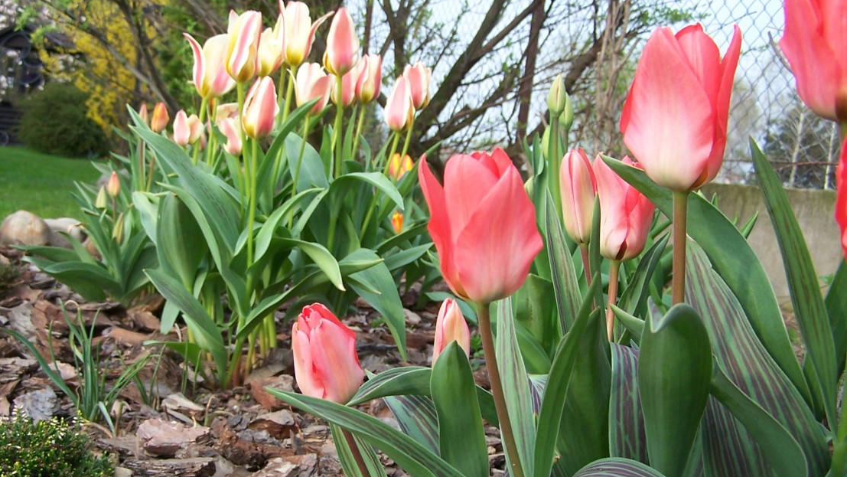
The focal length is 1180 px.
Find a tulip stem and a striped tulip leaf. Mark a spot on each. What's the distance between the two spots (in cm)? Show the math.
Tulip stem: pixel (503, 413), depth ~ 54.3 cm
Striped tulip leaf: pixel (800, 284), depth ~ 53.6 cm
Offset in the image plane ~ 14.6 cm
Depth offset = 54.3 - 53.6 = 0.7 cm
Straight-line distance = sqrt(offset in the image plane**2 + depth offset**2) = sqrt(14.6**2 + 0.7**2) = 14.6 cm
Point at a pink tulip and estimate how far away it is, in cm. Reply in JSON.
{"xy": [680, 106], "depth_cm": 51.2}
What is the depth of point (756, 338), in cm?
56.5
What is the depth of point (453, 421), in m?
0.581
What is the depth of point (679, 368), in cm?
50.5
